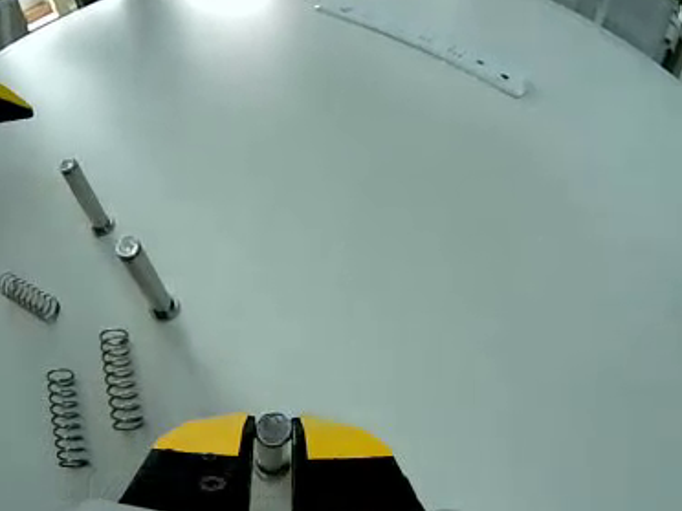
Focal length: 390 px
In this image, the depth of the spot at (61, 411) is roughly 15 cm.
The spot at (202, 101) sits 31 cm from the camera.
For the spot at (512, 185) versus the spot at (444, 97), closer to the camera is the spot at (512, 185).
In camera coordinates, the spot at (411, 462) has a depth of 16 cm.
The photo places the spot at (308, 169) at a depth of 26 cm.
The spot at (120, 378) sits 17 cm from the camera.
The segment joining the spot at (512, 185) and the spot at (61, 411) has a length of 33 cm.
